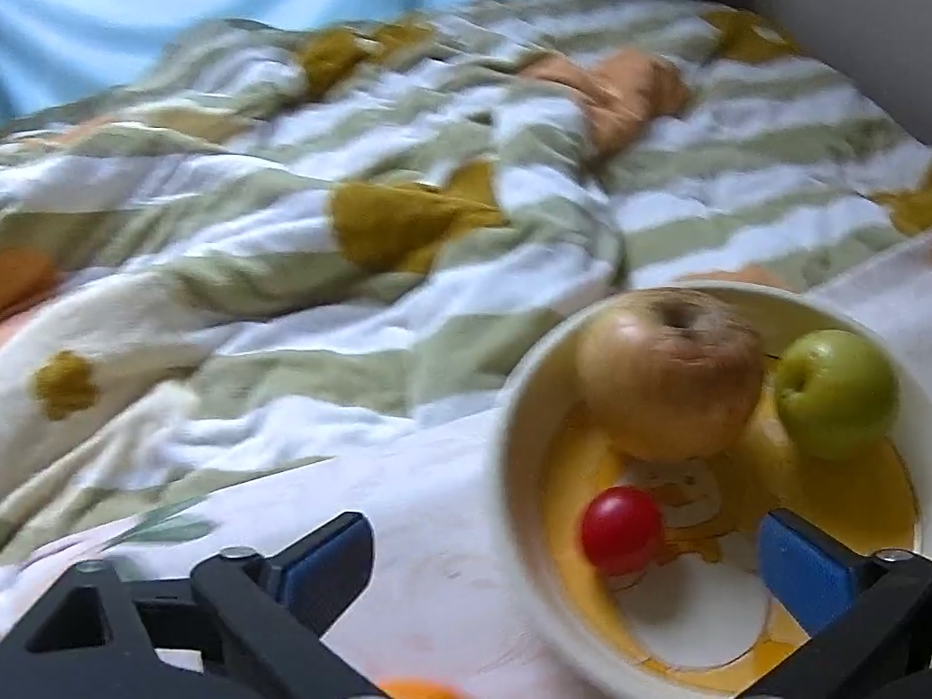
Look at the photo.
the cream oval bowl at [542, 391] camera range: 27.0 cm.
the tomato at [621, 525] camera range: 23.0 cm.
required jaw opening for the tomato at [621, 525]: 3.0 cm.
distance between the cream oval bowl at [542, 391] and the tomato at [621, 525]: 6.7 cm.
